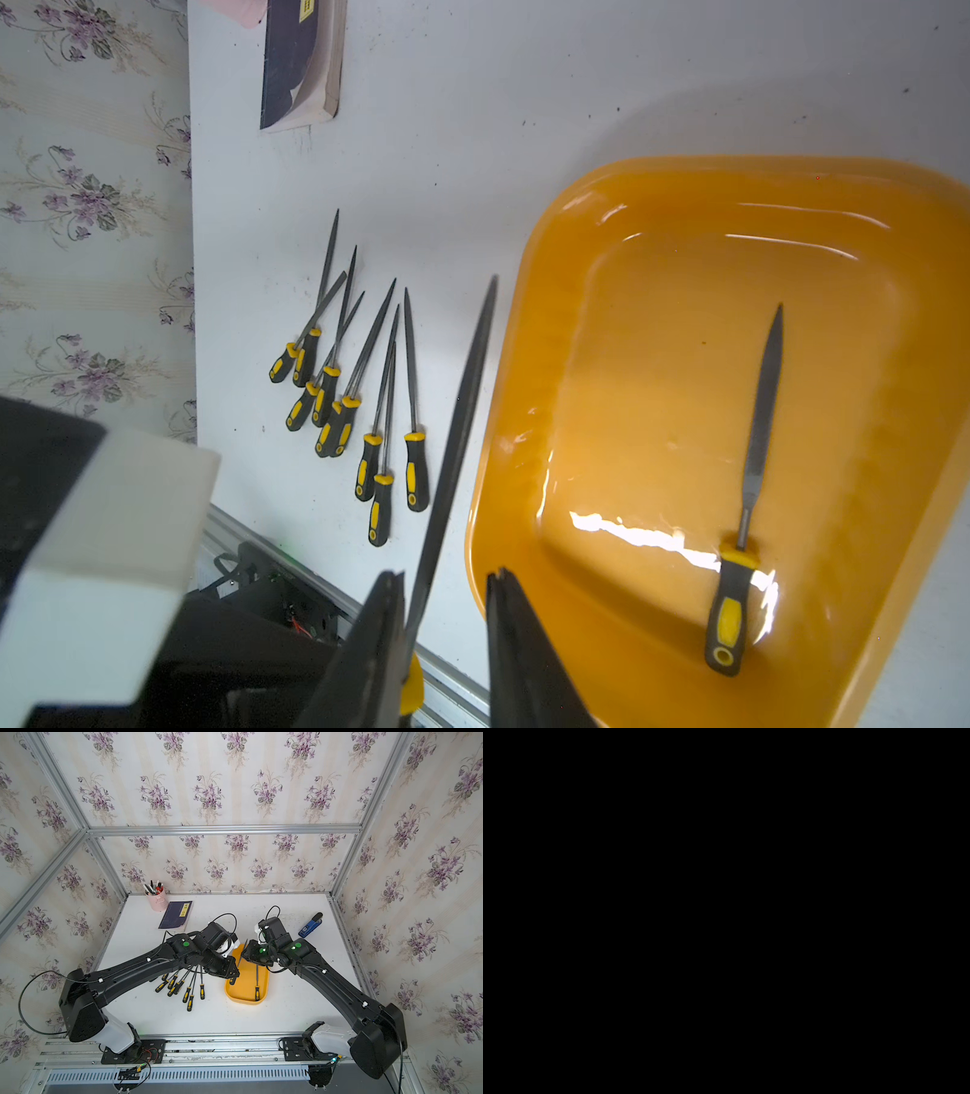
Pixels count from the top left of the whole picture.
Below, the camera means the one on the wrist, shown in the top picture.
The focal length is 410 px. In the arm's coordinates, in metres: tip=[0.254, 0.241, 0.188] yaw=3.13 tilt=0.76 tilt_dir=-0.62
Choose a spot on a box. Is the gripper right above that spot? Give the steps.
Box: pixel (653, 401)
Where the gripper would land: (633, 439)
Offset right in the image: about 0.011 m
Offset up in the image: about 0.022 m
Image right, in the arm's axes = (cos(yaw), sin(yaw)) = (cos(3.13), sin(3.13)) = (-1.000, 0.012)
Image up, in the arm's axes = (-sin(yaw), cos(yaw)) = (-0.012, -1.000)
Move = offset right * image right + offset up * image up = 0.011 * (-1.000, 0.012) + 0.022 * (-0.012, -1.000) = (-0.011, -0.022) m
New position = tip + move = (0.254, 0.241) + (-0.011, -0.022) = (0.243, 0.219) m
Length of the move = sqrt((-0.011)^2 + (-0.022)^2) = 0.025 m
Lined up (within 0.02 m)? 0.025 >= 0.02, so no
